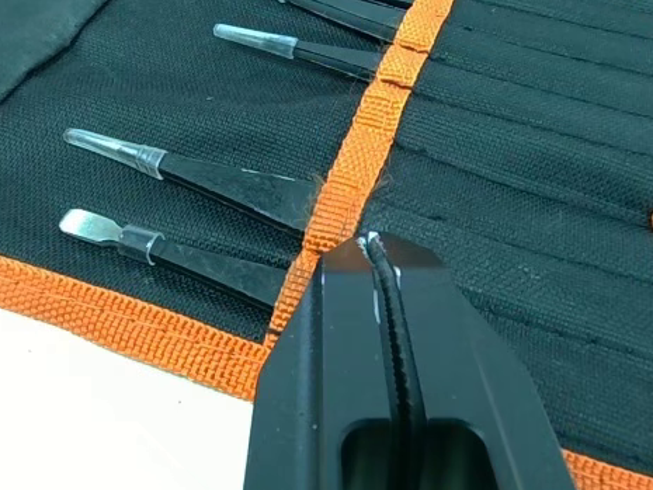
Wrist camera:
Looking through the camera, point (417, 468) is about 0.060m away.
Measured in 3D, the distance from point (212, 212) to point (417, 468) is 0.067m.
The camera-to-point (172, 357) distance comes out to 0.099m.
